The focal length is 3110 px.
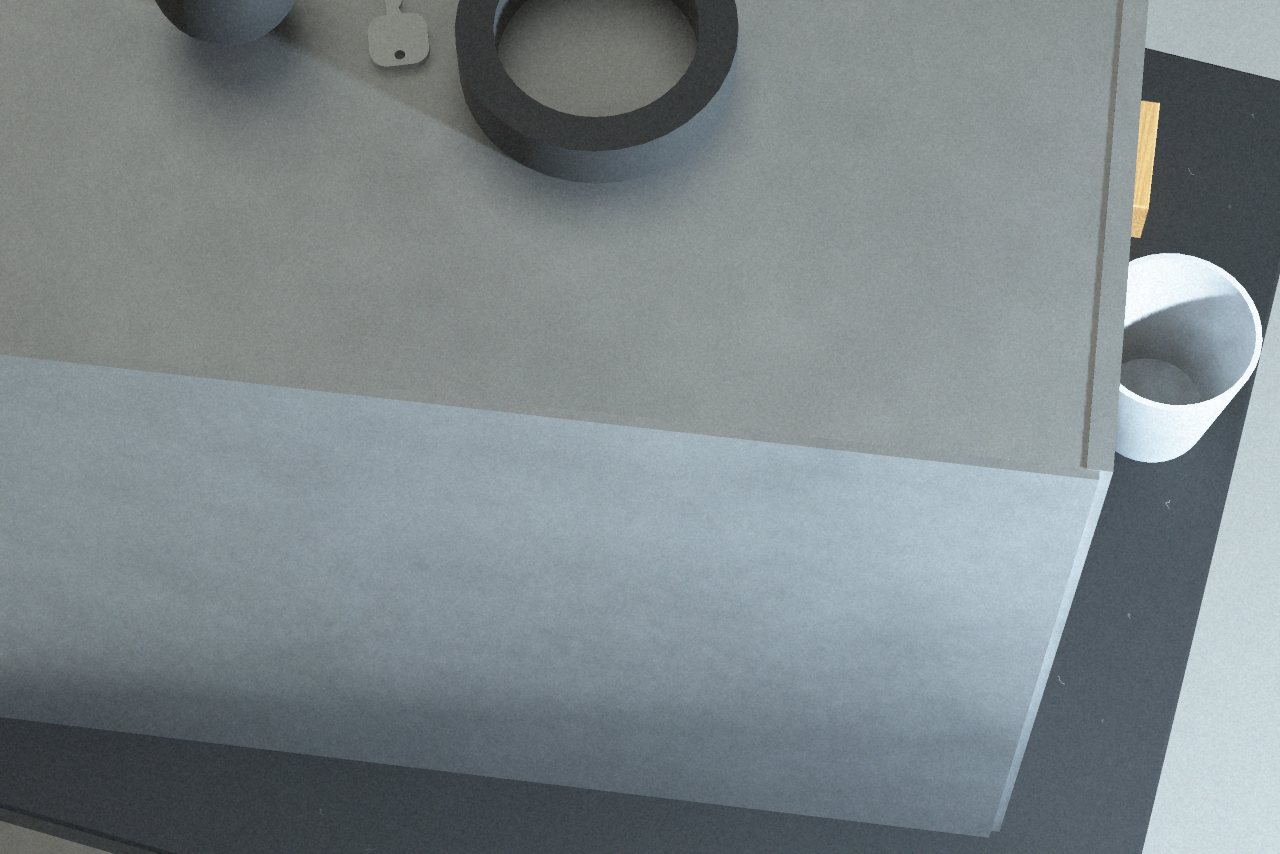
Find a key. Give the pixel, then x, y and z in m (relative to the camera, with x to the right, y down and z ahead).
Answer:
(398, 39), at (-0.091, -0.145, 1.165)

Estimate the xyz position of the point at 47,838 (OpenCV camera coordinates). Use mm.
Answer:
(-429, 298, 2250)

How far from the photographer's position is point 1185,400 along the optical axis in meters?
1.57

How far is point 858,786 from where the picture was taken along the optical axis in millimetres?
1441

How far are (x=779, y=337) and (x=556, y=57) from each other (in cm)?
14.3

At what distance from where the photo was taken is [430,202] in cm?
114.0

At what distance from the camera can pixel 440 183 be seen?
1143mm

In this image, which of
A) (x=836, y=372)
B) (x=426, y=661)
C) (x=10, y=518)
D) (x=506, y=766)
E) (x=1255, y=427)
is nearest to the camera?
(x=836, y=372)

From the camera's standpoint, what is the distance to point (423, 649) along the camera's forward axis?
1346 mm

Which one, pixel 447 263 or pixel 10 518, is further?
pixel 10 518

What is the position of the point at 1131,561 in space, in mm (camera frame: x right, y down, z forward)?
(244, 67, 1543)

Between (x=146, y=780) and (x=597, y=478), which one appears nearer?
(x=597, y=478)

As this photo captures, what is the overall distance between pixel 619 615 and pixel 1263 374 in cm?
122.1

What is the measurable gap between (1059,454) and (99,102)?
1.243 feet

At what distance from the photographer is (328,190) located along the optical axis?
1143 millimetres

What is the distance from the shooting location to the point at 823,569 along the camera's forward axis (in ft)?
3.94

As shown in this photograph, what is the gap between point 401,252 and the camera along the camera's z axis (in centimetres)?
113.2

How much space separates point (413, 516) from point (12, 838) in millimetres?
1137
